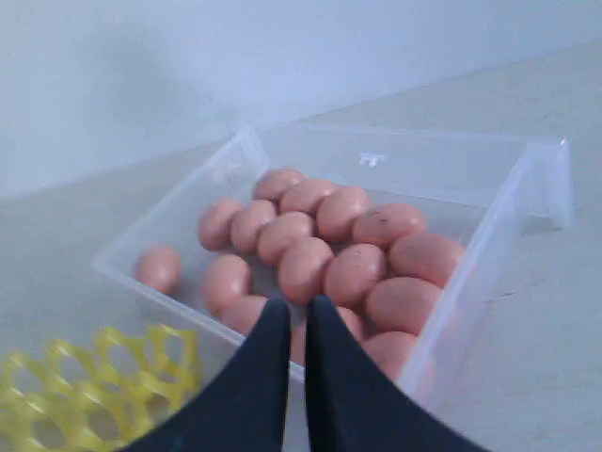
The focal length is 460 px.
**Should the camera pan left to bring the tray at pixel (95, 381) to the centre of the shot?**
yes

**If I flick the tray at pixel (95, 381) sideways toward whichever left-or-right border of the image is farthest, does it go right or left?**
right

